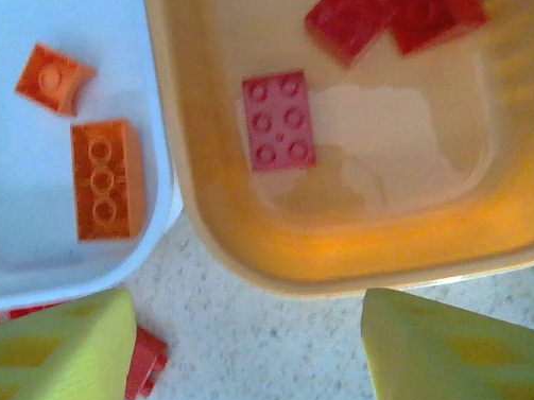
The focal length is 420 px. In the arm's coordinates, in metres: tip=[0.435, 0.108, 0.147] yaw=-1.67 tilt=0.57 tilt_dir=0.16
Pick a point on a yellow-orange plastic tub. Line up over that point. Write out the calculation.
Yellow-orange plastic tub: pixel (219, 245)
Spot straight below the gripper: (280, 251)
Offset right in the picture ≈ -0.023 m
Offset up in the picture ≈ 0.005 m
Picture right, in the arm's axes = (cos(yaw), sin(yaw)) = (cos(-1.67), sin(-1.67)) = (-0.099, -0.995)
Picture up, in the arm's axes = (-sin(yaw), cos(yaw)) = (0.995, -0.099)
Move = offset right × picture right + offset up × picture up = -0.023 × (-0.099, -0.995) + 0.005 × (0.995, -0.099) = (0.007, 0.022) m
New position = tip + move = (0.435, 0.108) + (0.007, 0.022) = (0.442, 0.130) m
Distance to move = √(0.007² + 0.022²) = 0.023 m
Lined up before the move (within 0.02 m)? 0.023 ≥ 0.02, so no
